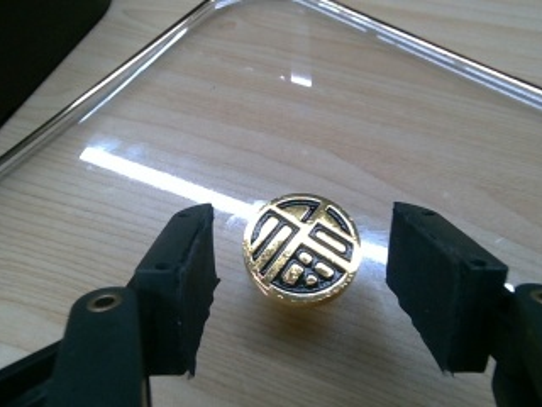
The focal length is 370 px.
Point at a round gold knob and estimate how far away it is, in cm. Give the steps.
Position in the image: (302, 248)
Opposite edges: (301, 194), (301, 304)
Span in the image = 304 - 194 = 110 px
Physical span ≈ 3.5 cm
Distance = focal length × physical span / span in the image = 370 × 3.5 / 110 = 11.8 cm
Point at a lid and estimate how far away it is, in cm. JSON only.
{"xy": [454, 65], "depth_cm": 17.2}
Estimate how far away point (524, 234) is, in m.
0.13
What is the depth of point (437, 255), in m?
0.07
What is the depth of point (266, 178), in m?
0.15
